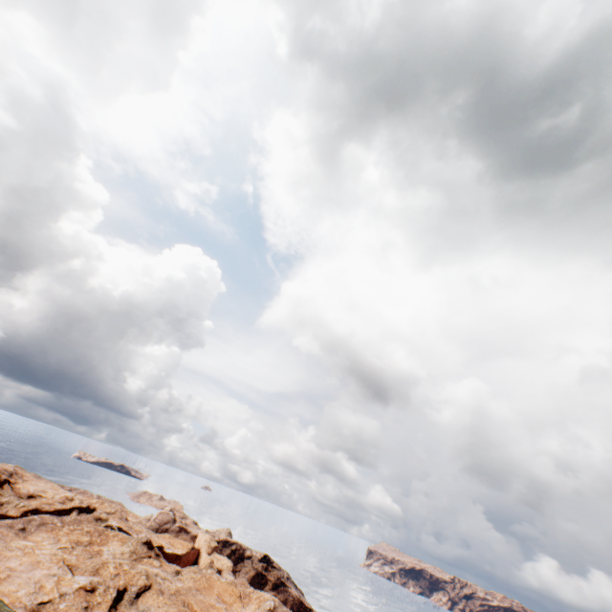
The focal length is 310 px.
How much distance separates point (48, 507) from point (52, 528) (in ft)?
56.1

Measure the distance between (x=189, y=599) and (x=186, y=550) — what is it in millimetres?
33351

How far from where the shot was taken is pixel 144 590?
123ft

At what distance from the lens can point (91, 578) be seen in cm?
3450

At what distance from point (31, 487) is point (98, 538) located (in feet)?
89.1

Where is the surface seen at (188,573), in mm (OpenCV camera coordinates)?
(-21007, 47930, 54875)

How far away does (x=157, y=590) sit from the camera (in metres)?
38.3

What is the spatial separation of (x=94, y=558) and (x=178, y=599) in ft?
48.4

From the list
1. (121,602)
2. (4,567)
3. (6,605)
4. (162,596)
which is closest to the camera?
(6,605)

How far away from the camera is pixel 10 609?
89.7ft

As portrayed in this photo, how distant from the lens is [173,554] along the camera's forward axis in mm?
65000

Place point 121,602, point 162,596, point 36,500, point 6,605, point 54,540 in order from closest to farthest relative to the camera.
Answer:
1. point 6,605
2. point 121,602
3. point 162,596
4. point 54,540
5. point 36,500

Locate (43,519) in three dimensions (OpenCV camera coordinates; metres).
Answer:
(-40.75, 33.18, 47.50)

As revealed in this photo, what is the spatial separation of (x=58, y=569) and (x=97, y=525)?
22.0 meters

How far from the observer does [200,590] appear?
44.6 metres

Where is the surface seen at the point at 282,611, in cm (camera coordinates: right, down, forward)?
(-443, 5778, 5788)

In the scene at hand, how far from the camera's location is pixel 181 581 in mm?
45719

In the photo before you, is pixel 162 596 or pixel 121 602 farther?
pixel 162 596

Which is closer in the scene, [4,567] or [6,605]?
[6,605]

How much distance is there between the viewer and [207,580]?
4741cm

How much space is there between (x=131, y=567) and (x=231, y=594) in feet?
53.3

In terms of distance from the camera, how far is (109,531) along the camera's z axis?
54906 mm
